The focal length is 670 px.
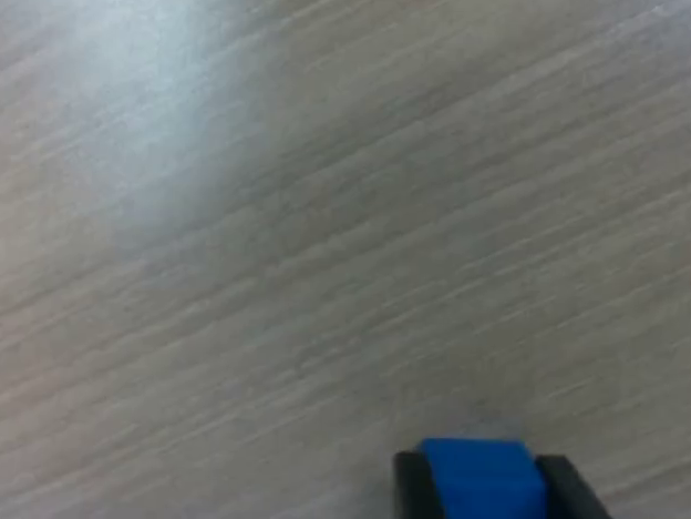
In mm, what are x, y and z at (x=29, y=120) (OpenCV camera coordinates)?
(-80, -35, 174)

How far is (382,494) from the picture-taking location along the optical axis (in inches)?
6.97

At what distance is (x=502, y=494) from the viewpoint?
147mm

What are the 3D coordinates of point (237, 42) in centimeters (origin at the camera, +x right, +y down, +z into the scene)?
(-2.7, -5.3, 16.8)

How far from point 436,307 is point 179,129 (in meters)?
0.079

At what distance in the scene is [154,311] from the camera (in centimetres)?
17.7

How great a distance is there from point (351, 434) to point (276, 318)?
0.117 feet

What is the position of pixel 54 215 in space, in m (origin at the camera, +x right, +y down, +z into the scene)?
(-0.075, -0.011, 0.176)

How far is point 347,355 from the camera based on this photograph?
174 millimetres

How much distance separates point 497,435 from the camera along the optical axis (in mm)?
173

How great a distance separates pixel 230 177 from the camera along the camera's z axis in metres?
0.171

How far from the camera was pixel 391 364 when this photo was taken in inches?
6.82

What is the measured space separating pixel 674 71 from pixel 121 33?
0.134 m

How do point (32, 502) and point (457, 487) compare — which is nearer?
point (457, 487)

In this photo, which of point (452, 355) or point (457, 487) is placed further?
point (452, 355)

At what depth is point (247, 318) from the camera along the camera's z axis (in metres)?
0.175

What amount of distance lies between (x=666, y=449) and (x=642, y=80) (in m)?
0.090

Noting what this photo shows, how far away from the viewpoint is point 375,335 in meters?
0.173

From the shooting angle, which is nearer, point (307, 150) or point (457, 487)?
point (457, 487)

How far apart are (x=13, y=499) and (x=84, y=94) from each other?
4.33 inches
